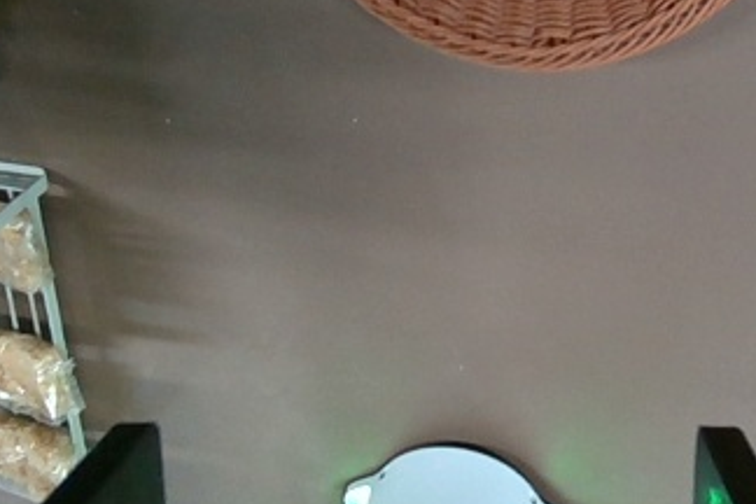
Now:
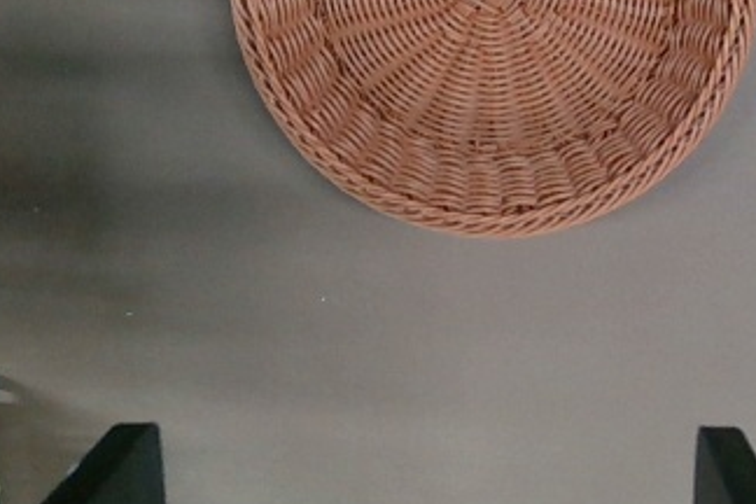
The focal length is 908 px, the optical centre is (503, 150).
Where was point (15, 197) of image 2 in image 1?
out of view
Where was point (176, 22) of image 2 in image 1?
out of view
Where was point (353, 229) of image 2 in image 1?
[385, 52]
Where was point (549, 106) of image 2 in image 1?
out of view
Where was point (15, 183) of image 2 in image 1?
out of view
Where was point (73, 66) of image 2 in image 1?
out of view
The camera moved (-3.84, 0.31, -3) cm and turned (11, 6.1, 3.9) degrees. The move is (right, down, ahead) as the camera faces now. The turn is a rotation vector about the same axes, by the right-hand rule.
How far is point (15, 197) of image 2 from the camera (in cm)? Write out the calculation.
Same point in image 1: out of view, so can't triangulate
Estimated depth ≈ 60.1 cm
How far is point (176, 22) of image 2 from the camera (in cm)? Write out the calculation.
Same point in image 1: out of view, so can't triangulate
Estimated depth ≈ 56.5 cm
